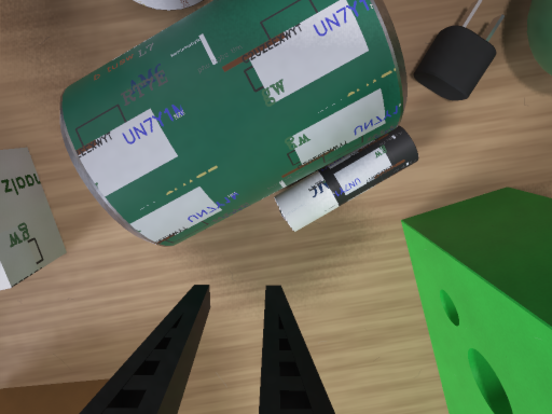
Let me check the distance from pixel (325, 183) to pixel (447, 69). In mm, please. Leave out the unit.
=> 73
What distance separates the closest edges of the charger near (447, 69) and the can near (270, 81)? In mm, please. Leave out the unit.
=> 26
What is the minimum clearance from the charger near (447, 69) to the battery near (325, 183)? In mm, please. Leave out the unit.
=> 24
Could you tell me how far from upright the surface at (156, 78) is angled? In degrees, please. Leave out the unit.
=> 61
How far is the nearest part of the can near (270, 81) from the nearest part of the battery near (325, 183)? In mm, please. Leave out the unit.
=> 11
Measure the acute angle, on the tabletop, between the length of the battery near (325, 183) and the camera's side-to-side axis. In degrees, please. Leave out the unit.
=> 31
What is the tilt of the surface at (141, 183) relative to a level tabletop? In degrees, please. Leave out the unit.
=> 12
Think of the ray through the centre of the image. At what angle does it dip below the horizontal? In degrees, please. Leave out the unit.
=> 77
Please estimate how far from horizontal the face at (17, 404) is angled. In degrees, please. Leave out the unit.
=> 90
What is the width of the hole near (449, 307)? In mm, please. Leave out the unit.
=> 17
